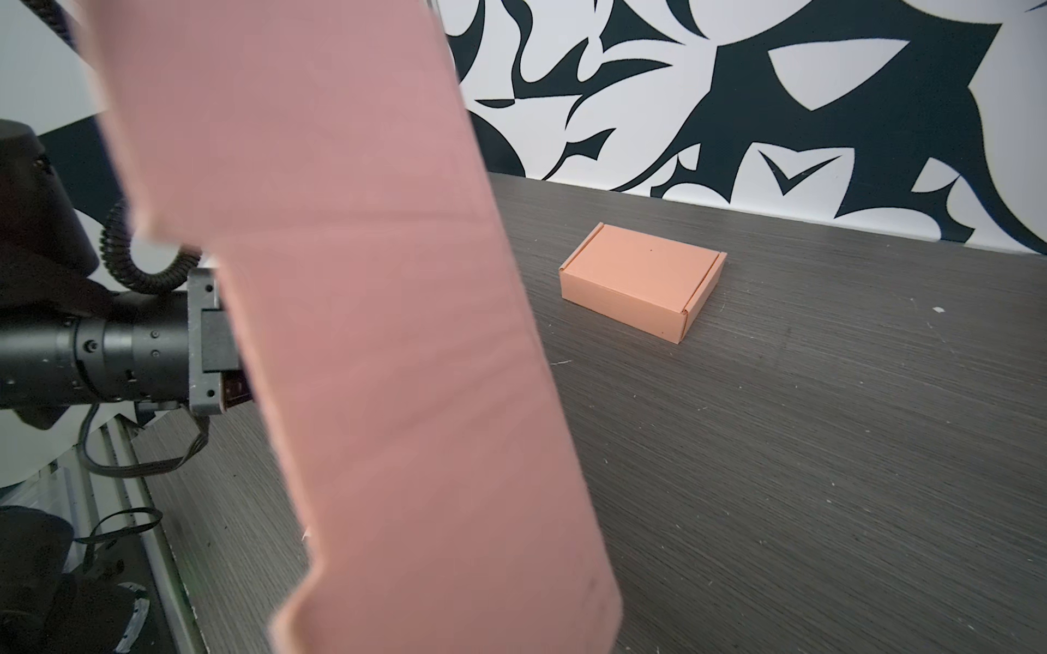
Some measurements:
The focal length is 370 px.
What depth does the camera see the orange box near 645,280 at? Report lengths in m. It's about 0.40 m away.
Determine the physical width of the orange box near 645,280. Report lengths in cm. Around 11 cm, I'd say.
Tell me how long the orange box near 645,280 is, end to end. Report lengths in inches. Somewhere around 6 in.
